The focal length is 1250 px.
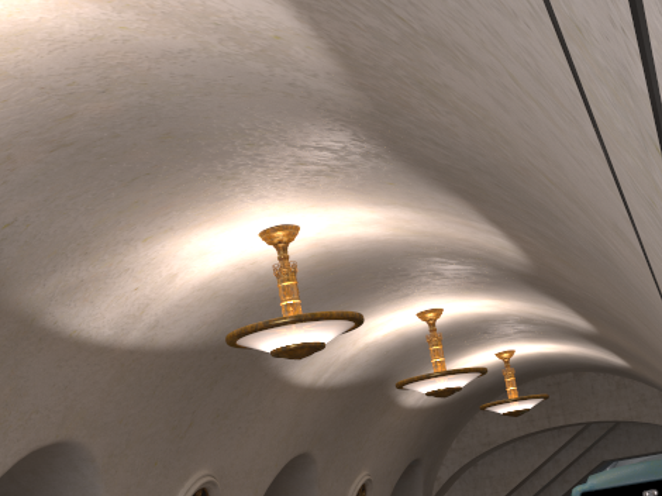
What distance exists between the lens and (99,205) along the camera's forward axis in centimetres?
755

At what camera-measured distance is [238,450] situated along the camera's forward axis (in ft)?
43.7

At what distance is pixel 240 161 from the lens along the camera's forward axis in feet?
24.0

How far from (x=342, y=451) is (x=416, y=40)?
1373 centimetres

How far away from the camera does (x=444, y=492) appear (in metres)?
23.5

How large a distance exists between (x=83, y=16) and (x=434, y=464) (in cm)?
1824

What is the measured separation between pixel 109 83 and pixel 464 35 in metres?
3.32

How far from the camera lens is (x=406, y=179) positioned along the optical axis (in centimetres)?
732

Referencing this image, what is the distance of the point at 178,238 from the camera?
8623 millimetres

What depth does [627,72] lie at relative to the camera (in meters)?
1.17

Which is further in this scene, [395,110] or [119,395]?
[119,395]

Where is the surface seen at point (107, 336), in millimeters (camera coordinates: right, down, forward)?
(-1695, 668, 9419)

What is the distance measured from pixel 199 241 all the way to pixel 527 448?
1573cm

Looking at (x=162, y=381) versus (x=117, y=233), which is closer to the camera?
(x=117, y=233)

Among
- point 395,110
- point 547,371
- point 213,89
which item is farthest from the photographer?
point 547,371

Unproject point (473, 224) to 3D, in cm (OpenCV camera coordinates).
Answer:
(94, -15, 832)

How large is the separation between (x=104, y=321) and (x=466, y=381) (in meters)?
5.24

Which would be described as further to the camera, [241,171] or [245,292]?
[245,292]

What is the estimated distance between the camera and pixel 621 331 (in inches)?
455

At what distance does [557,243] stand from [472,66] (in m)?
3.86

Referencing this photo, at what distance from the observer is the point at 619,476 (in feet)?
57.4

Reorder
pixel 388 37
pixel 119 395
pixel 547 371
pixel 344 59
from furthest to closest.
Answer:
pixel 547 371
pixel 119 395
pixel 344 59
pixel 388 37

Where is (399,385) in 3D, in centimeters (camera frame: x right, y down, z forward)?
(73, 147, 1331)
